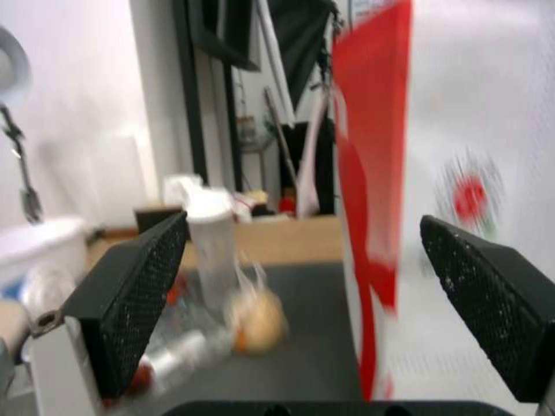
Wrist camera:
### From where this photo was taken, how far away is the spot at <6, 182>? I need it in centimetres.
93.6 cm

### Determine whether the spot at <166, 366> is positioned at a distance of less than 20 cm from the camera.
no

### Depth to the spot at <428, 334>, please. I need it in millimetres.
201 mm

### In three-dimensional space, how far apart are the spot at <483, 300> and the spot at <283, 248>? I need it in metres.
0.609 m

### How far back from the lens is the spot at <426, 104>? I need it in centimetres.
17.1 cm

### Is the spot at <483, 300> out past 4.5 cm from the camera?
yes

